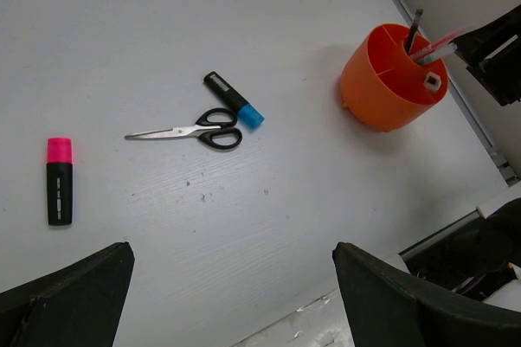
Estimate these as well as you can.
> How far from the tips of my gripper is the blue cap? Reply in plain English.
Right now, the blue cap is 36.9cm from the gripper tips.
> Estimate the straight-line distance from the gripper tips to the pink-capped marker at pixel (x=60, y=151). Reply in plain English.
The gap from the gripper tips to the pink-capped marker at pixel (x=60, y=151) is around 33.2cm.
> how far is the hand from the blue-capped marker at pixel (x=228, y=94) at the finger tips
Reply in plain English.
Measured at the fingertips, my distance to the blue-capped marker at pixel (x=228, y=94) is 38.5cm.
> Determine how far the end effector tips are from the black-handled scissors. Reply in plain English.
The black-handled scissors lies roughly 34.9cm from the fingertips.
